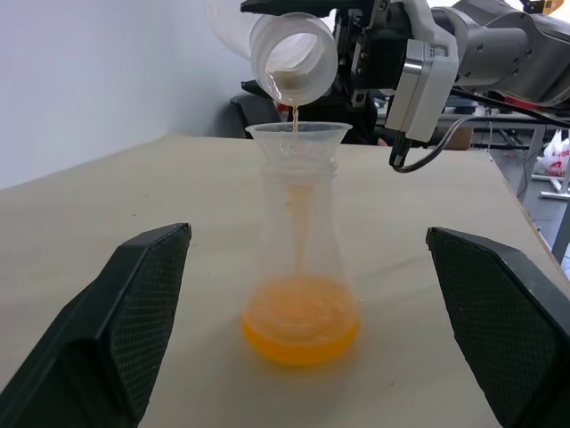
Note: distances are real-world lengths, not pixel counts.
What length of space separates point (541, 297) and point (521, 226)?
46.6cm

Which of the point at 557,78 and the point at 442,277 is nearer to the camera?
the point at 442,277

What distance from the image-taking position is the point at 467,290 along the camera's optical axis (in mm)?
81

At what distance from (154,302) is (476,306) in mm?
70

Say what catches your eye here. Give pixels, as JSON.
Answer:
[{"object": "bottle", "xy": [301, 259]}, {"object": "clear funnel", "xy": [299, 135]}]

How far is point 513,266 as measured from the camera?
7.0 centimetres

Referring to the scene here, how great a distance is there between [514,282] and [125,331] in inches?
2.88

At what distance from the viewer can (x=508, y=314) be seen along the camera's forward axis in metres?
0.067

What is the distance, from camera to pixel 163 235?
0.084 m

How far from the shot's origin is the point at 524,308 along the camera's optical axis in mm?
63

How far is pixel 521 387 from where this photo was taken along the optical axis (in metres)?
0.064

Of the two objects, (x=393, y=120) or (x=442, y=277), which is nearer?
(x=442, y=277)

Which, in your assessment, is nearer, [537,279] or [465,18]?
[537,279]

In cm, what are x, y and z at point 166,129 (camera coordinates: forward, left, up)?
(88.8, 30.0, 21.9)

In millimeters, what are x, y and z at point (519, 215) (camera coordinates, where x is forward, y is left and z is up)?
(479, -327, 1)

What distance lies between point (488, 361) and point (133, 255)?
0.077 metres

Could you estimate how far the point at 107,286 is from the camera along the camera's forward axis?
6.4cm

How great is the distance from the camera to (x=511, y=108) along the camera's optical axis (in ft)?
1.062
